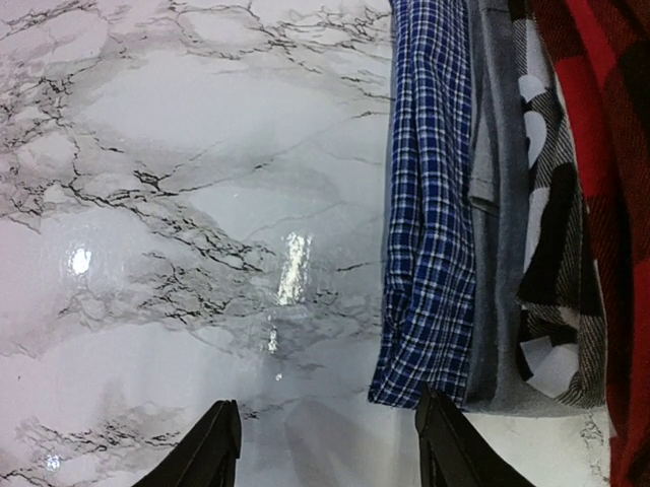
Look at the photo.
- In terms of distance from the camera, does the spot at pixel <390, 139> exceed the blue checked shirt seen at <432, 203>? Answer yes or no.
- Yes
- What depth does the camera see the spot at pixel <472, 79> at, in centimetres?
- 13 cm
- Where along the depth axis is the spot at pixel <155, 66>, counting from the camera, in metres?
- 0.15 m
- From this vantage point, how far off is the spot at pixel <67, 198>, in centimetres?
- 13 cm
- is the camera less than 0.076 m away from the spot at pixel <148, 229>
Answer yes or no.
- No
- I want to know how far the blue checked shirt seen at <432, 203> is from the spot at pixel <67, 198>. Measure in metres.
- 0.15 m
